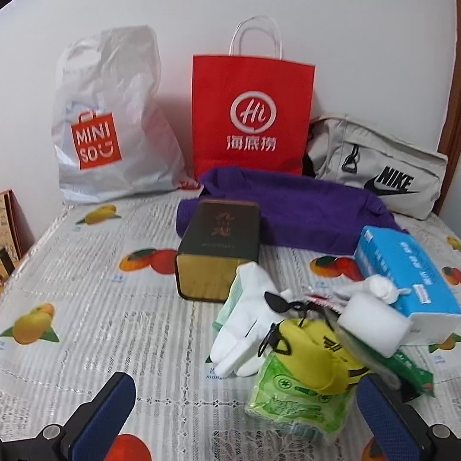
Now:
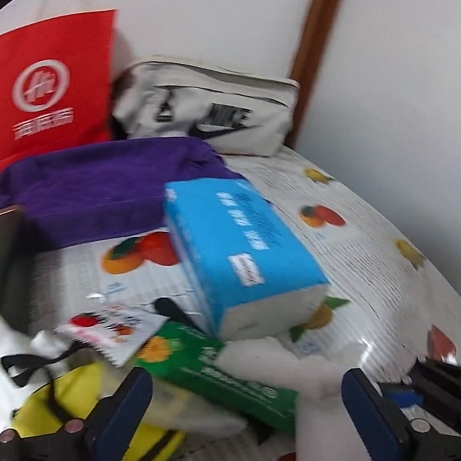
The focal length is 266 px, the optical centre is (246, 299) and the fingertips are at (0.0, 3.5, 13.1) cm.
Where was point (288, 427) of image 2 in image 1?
[425, 395]
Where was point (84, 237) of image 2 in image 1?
[296, 244]
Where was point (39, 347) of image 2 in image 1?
[287, 297]
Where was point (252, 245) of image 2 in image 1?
[424, 280]
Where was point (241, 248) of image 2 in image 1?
[418, 281]
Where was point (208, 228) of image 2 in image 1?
[397, 264]
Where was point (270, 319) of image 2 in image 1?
[427, 331]
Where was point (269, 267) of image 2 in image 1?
[434, 296]
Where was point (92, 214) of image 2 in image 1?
[307, 229]
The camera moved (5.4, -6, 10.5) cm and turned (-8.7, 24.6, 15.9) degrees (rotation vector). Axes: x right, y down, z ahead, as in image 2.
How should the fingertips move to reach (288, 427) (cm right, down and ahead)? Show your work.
Match in image 1: (425, 395)
Lens distortion: large, but it has little effect on this depth
With the camera's turn undone = (425, 395) rotated by (8.7, -24.6, -15.9) degrees = (298, 311)
Disparity in y = 311 − 427 = -116 px
Pixels from centre = 311 − 299 = 12 px
Depth = (focal length × move down − pixels from centre × move ahead) ÷ disparity = (266 × (-6) − 12 × 10.5) ÷ (-116) = (-1596 − 126) ÷ (-116) = -1722 ÷ (-116) = 14.8 cm
Right of the camera ≈ 2.5 cm
Down from the camera ≈ 7.8 cm
Offset = (right, down, depth) − fingertips = (2.5, 7.8, 14.8) − (0.0, 3.5, 13.1) = (2.5, 4.3, 1.7) cm
Between the fingers? no
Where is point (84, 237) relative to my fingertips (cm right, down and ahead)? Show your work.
Match in image 1: (296, 244)
Lens distortion: too large to triangulate
Depth ≈ 22.8 cm
Right of the camera ≈ -16.5 cm
Down from the camera ≈ -6.3 cm
Offset = (right, down, depth) − fingertips = (-16.5, -6.3, 22.8) − (0.0, 3.5, 13.1) = (-16.5, -9.8, 9.7) cm
Between the fingers? no
